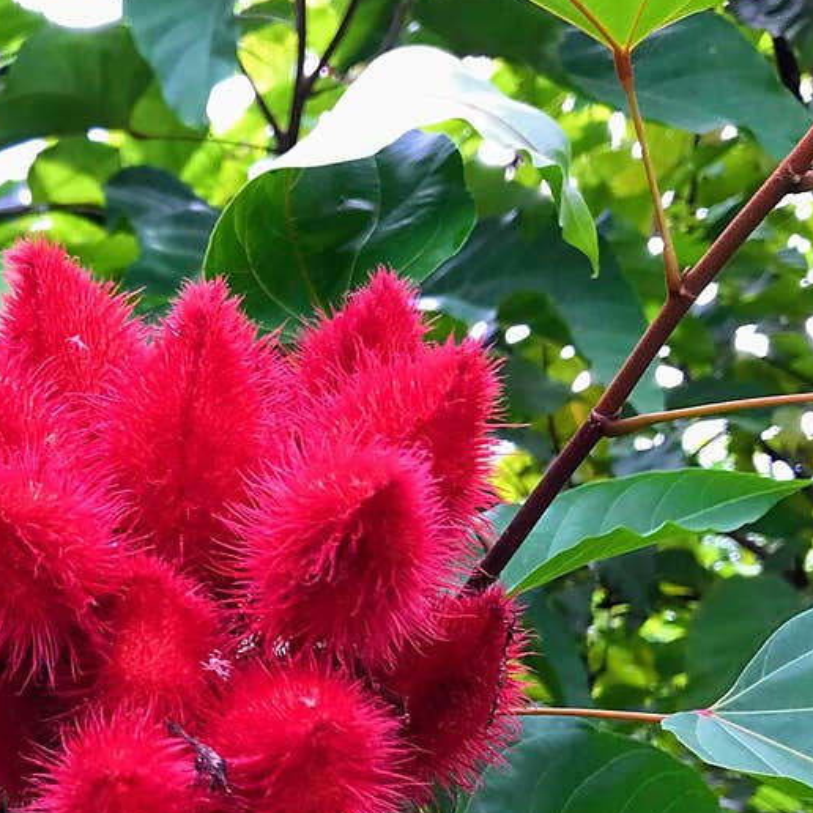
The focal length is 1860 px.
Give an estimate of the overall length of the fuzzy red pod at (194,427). 48 millimeters
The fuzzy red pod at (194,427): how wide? 31 millimeters
